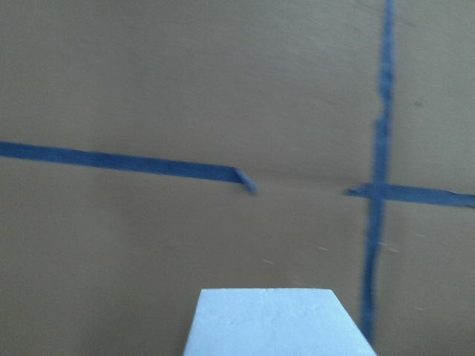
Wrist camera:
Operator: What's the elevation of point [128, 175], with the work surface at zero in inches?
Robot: Its height is 0.0 in.
